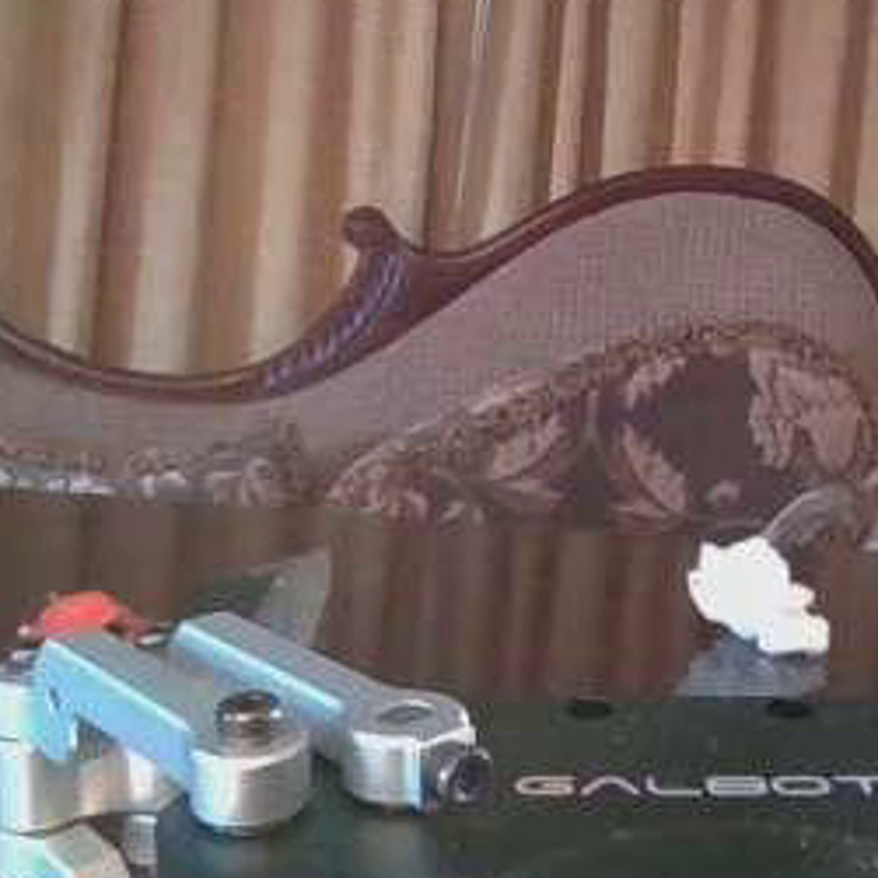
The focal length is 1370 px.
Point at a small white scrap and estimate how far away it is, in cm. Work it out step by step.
Position in the image: (739, 585)
Edge pixels: (702, 559), (826, 632)
Size in pixels = √((826 - 702)² + (632 - 559)²) = 144 px
True size ≈ 6.6 cm
Depth = focal length · true size / size in pixels = 1370 · 6.6 / 144 = 62.8 cm
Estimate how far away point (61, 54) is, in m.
2.41
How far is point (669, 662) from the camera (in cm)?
59.3
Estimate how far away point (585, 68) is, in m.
2.53
